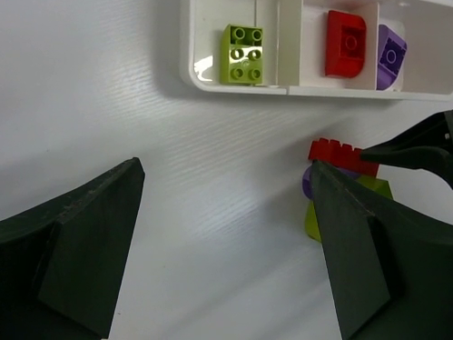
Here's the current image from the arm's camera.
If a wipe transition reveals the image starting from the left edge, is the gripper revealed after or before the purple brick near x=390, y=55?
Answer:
before
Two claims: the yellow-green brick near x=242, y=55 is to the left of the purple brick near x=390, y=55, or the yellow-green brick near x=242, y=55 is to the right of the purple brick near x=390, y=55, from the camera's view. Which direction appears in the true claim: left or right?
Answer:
left
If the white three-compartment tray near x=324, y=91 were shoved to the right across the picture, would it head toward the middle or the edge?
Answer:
the edge
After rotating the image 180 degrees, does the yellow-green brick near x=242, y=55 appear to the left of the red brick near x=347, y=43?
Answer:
no
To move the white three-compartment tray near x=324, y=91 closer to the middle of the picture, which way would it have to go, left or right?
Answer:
left
